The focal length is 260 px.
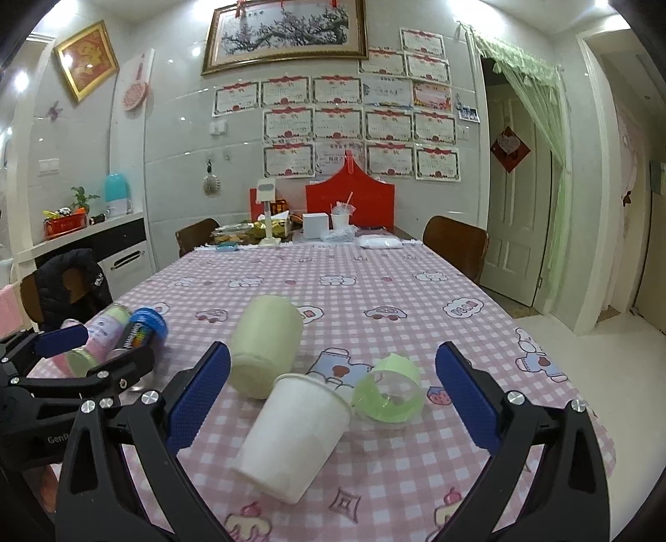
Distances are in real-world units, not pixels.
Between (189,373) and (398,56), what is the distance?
1.669 m

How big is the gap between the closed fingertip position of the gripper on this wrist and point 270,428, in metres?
0.086

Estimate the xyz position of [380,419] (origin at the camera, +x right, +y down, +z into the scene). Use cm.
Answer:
(4.7, 14.2, 21.8)

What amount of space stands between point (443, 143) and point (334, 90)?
2.223 ft

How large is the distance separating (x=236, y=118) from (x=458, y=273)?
1.345m

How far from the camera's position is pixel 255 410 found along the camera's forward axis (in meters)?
0.230

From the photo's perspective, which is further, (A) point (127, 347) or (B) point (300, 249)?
(B) point (300, 249)

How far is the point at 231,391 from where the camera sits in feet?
0.837

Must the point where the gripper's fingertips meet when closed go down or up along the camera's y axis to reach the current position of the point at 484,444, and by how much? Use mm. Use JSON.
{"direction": "down", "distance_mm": 21}

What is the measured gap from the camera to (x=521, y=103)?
4.539ft

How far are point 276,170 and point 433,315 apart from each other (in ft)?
3.861

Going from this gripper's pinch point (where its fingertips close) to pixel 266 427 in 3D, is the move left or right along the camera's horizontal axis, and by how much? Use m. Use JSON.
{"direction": "left", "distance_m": 0.046}

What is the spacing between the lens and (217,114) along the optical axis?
3.822 ft

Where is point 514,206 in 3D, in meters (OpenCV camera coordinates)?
(1.615, -0.586, 1.794)

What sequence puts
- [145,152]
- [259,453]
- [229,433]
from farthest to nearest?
[145,152] > [229,433] > [259,453]

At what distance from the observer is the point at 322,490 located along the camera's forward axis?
14.8 cm

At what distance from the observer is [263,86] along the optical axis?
3.678ft

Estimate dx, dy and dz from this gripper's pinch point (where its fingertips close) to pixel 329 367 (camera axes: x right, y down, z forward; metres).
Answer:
(-0.004, 0.079, 0.173)

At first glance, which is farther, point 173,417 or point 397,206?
point 397,206

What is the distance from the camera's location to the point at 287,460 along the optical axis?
0.437ft

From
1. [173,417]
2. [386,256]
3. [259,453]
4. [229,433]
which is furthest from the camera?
[386,256]

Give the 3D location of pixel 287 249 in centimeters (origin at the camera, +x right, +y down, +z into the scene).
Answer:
(-14.2, -7.7, 83.4)

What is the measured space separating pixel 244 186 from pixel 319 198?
479mm

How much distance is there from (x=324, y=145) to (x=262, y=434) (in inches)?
53.34

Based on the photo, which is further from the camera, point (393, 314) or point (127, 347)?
point (393, 314)

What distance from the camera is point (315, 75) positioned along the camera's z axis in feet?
3.639

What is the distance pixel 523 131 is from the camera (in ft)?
4.866
